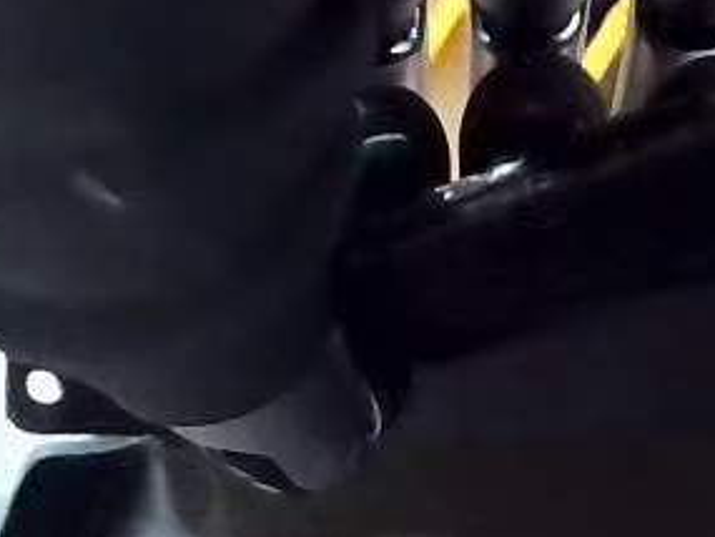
farther target (the spot at pixel x=465, y=136, the spot at pixel x=287, y=395): the spot at pixel x=465, y=136
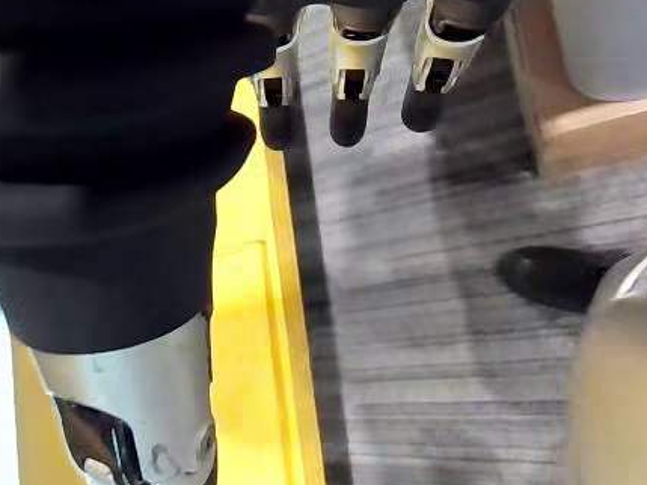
farther target (the spot at pixel x=527, y=404, the spot at pixel x=174, y=378): the spot at pixel x=527, y=404
